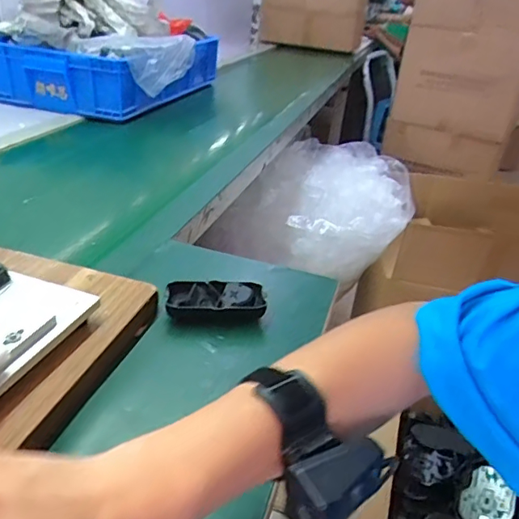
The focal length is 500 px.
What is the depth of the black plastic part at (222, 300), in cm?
56.5
